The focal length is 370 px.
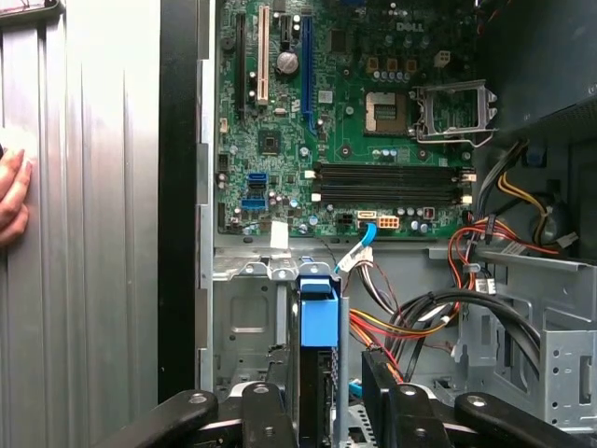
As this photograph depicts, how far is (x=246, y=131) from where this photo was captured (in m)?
0.34

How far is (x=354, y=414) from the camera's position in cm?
30.9

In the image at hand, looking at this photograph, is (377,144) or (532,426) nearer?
(532,426)

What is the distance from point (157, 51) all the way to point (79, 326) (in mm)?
277

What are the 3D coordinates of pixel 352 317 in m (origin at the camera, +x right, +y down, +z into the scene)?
(0.045, 0.074, 0.308)

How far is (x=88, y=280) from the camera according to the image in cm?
35.6

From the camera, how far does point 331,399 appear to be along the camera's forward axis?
21.5cm

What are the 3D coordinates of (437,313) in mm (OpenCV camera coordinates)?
(121, 74, 321)

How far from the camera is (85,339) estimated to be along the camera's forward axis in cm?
35.6

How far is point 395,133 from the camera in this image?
13.80 inches

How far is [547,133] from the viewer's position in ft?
1.04

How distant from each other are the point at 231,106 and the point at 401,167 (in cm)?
16.9

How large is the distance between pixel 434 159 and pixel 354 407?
23.9 cm

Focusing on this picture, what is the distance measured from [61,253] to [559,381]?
41.2 centimetres

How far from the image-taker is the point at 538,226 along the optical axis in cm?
32.8

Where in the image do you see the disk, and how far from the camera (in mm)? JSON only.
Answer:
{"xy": [317, 322], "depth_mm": 209}

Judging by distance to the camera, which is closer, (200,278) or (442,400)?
(200,278)

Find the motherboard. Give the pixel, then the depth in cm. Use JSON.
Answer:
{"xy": [354, 112], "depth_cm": 35.1}
